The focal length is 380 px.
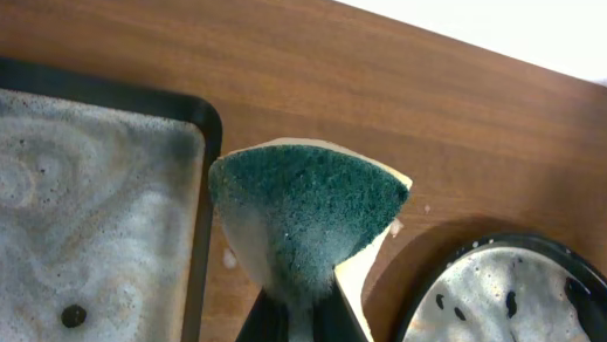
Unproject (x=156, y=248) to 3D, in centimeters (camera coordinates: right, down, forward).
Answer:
(-10.6, 5.6, 27.5)

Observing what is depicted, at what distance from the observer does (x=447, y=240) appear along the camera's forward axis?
0.38 meters

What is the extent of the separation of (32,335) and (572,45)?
0.63 metres

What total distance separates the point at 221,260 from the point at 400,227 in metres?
0.17

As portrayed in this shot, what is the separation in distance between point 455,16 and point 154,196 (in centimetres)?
38.3

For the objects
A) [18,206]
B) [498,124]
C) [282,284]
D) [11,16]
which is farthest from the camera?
[498,124]

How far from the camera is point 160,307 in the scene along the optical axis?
0.27m

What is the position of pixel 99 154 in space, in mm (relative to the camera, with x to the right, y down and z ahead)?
(-150, -13, 279)

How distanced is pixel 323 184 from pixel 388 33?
15.43 inches

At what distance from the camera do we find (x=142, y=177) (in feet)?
0.93

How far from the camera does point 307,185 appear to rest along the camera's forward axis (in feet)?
0.28

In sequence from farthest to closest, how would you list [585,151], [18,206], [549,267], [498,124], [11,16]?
[585,151] → [498,124] → [549,267] → [11,16] → [18,206]

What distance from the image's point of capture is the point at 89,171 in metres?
0.27

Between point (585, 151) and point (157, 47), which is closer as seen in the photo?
point (157, 47)

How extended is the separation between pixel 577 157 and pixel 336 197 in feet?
1.77

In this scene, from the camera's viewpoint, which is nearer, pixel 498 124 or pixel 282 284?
pixel 282 284

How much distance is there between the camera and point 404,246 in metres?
0.36

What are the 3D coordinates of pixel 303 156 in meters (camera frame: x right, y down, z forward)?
(0.000, -0.003, 0.087)

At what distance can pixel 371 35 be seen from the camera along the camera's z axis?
0.42 m

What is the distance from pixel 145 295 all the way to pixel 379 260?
0.20 meters

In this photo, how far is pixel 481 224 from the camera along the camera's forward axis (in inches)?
15.80

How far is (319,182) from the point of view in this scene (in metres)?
0.09

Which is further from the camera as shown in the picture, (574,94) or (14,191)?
(574,94)
